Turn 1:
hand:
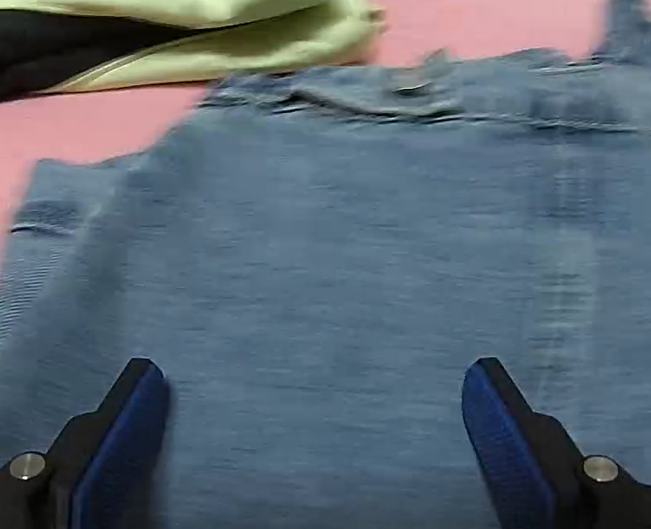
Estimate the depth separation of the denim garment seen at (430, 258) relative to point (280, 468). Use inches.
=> 1.4
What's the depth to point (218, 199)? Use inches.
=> 5.9
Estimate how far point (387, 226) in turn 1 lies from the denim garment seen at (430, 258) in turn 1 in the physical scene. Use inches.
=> 0.6
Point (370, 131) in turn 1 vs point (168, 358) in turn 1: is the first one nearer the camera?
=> no
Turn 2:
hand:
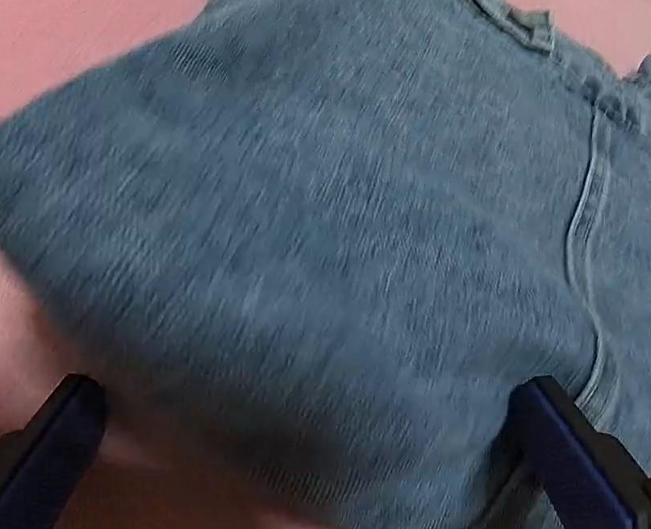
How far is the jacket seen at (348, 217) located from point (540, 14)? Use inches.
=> 7.8
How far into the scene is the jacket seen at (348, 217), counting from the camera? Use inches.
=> 4.6
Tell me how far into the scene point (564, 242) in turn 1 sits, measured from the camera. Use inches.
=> 5.3
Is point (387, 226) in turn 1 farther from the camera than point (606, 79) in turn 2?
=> no
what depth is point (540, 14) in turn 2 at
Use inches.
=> 9.0
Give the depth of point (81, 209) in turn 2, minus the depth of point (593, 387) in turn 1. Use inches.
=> -0.8
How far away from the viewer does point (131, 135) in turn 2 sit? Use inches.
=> 3.8
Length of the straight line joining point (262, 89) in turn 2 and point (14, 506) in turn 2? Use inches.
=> 4.3
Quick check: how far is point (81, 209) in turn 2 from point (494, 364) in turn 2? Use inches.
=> 3.9
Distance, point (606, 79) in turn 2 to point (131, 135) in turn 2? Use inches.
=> 9.5
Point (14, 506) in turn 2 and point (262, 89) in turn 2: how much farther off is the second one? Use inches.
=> 2.4
